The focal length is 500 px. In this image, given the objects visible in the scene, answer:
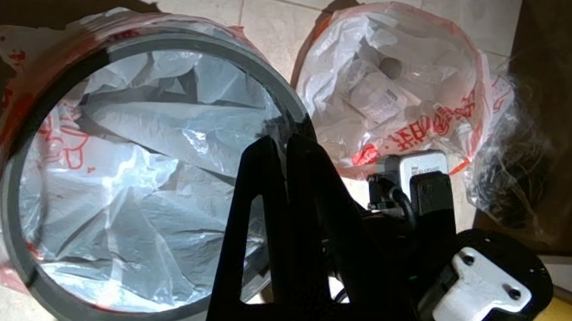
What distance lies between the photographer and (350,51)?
74.4 centimetres

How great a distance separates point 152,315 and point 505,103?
2.368 feet

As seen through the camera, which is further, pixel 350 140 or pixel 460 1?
pixel 460 1

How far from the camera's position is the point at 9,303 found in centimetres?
62.5

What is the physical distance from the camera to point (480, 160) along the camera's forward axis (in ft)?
3.08

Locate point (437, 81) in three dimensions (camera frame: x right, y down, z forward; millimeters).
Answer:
(173, -94, 613)

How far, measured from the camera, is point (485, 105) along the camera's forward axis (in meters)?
0.54

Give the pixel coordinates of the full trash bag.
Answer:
[399, 84]

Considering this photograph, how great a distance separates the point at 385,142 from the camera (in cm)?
61.7

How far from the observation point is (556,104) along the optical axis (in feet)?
3.19

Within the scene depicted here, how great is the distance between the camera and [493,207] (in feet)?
3.04

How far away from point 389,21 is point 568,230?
594 mm

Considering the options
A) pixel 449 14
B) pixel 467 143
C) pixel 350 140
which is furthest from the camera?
pixel 449 14

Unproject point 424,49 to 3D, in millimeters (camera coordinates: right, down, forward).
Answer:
(168, -140, 656)

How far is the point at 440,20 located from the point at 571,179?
563mm

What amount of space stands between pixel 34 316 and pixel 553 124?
0.92 m

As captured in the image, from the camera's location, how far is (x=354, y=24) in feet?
2.40
